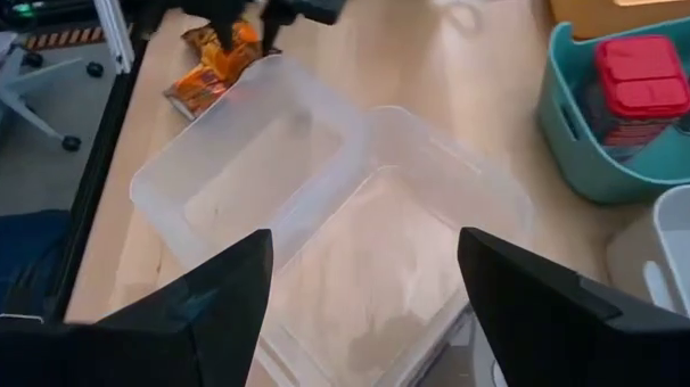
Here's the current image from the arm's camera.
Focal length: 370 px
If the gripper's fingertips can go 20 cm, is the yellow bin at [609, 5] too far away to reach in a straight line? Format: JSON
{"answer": true}
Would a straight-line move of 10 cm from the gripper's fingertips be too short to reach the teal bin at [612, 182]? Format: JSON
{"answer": true}
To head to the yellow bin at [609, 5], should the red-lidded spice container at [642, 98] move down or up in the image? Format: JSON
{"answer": "up"}
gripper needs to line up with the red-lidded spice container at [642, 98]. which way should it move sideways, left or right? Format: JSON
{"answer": "right"}
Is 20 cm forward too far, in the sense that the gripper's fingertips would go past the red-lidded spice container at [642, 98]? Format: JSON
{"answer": true}
